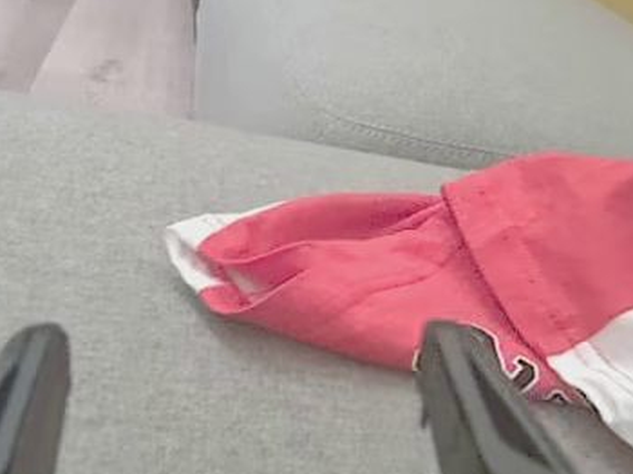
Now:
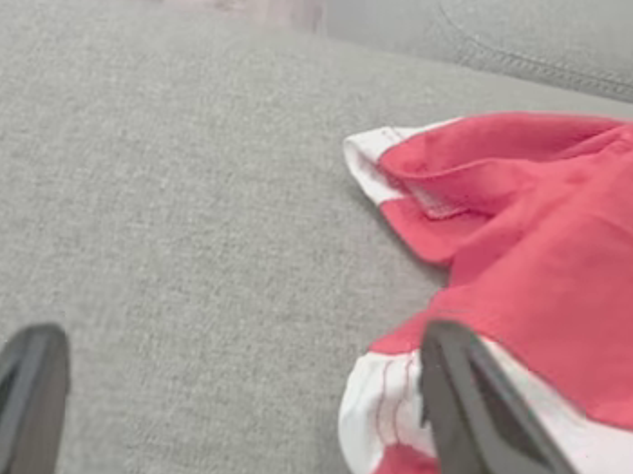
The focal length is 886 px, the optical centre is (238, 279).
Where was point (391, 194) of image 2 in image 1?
[211, 282]
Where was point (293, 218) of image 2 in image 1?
[111, 314]
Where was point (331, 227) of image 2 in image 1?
[150, 321]
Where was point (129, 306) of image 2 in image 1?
out of view
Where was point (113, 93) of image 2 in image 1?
out of view
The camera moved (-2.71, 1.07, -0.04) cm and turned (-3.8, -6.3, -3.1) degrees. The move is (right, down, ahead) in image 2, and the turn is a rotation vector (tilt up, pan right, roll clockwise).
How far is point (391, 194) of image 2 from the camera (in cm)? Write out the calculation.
Same point in image 1: (211, 282)
Lens distortion: small
Without the rotation = (211, 282) rotated by (3.8, 6.3, 3.1) degrees = (310, 224)
Shift in x = 310 - 391 = -81 px
Pixels from centre = 310 - 238 = 72 px
Depth = (focal length * move right - pixels from centre * move ahead) / shift = (886 * (-2.71) - 72 * (-0.04)) / (-81) = (-2401.06 - (-2.88)) / (-81) = -2398.18 / (-81) = 29.6 cm
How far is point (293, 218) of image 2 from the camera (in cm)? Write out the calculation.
Same point in image 1: (111, 314)
Lens distortion: small
Without the rotation = (111, 314) rotated by (3.8, 6.3, 3.1) degrees = (209, 251)
Shift in x = 209 - 293 = -84 px
Pixels from centre = 209 - 238 = -29 px
Depth = (focal length * move right - pixels from centre * move ahead) / shift = (886 * (-2.71) - (-29) * (-0.04)) / (-84) = (-2401.06 - 1.16) / (-84) = -2402.22 / (-84) = 28.6 cm
